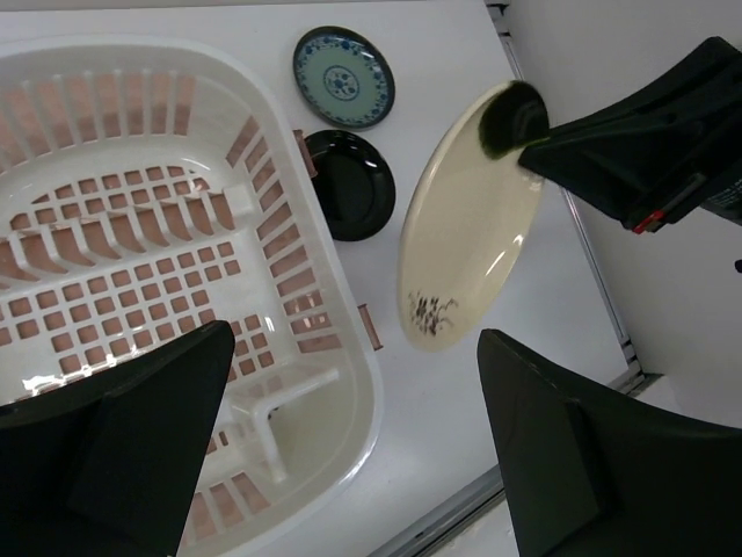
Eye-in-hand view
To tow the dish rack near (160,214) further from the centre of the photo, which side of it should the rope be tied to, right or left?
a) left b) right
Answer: a
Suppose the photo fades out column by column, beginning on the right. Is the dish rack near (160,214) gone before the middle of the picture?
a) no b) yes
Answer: a
